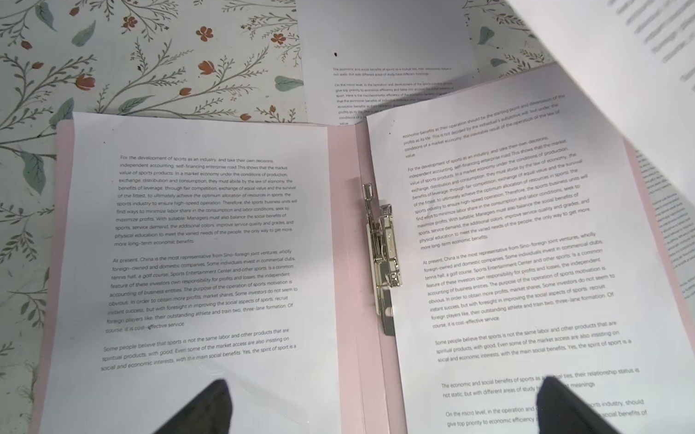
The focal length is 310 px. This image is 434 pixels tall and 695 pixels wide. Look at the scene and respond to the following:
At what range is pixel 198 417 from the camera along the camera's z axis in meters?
0.083

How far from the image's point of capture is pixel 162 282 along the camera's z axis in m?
0.281

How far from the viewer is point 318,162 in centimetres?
31.8

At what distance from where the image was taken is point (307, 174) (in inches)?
12.34

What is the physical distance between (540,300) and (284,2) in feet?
1.290

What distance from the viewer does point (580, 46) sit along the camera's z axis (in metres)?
0.124

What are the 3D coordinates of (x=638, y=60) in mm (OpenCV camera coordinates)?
(118, -60, 113)

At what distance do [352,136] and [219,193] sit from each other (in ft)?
0.455

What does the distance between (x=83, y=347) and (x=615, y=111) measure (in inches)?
14.68

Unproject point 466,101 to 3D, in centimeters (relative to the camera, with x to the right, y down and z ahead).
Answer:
(11.4, -10.2, 28.2)

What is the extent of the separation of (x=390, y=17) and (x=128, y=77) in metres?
0.285

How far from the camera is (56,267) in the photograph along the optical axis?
0.279 meters

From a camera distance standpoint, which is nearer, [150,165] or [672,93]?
[672,93]

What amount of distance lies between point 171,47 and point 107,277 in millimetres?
218

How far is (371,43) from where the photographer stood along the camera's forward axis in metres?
0.363

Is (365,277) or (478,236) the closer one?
(478,236)

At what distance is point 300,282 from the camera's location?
28.7cm

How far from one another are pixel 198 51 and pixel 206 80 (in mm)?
34

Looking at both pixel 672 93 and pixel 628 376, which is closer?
pixel 672 93

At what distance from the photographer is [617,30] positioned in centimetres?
11.5

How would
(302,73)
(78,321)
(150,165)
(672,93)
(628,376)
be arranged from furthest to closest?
(302,73), (150,165), (78,321), (628,376), (672,93)

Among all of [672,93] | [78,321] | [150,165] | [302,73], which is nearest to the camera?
[672,93]

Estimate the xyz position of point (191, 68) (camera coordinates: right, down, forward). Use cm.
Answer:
(-15.5, -14.0, 33.6)
